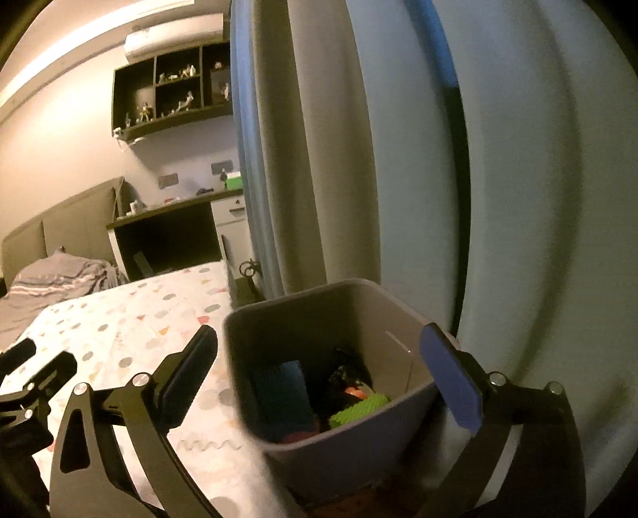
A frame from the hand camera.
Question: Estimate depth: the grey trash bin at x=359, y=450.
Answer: 17.6cm

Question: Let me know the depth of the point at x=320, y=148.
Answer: 34.1cm

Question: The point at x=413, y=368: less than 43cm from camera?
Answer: Yes

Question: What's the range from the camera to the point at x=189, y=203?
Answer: 124.6cm

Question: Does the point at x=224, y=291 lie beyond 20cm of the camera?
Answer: Yes

